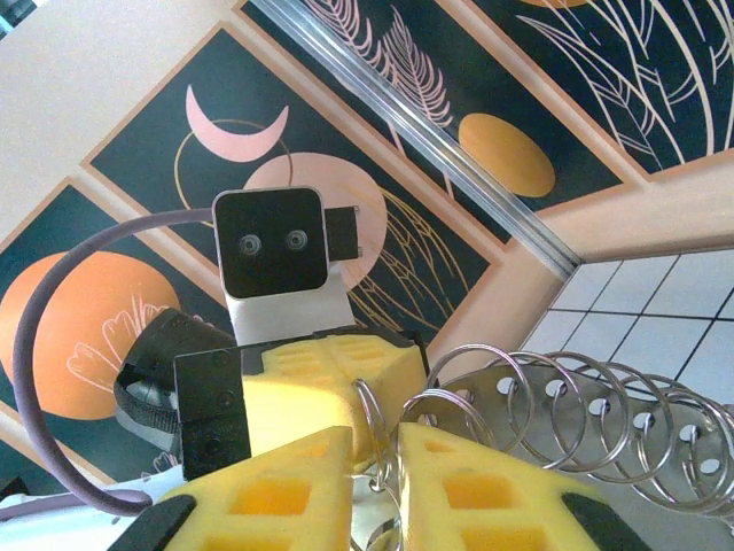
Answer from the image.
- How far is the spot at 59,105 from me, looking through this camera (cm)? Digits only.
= 68.8
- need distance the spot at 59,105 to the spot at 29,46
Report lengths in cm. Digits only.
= 9.5
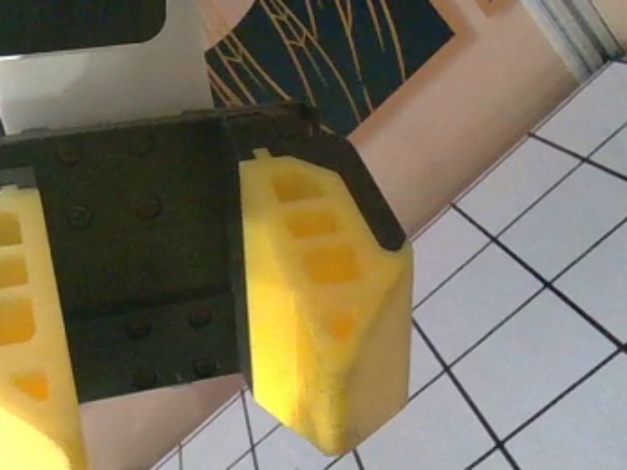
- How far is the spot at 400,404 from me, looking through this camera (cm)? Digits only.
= 12.9
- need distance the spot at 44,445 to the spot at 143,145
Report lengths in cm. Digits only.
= 8.2
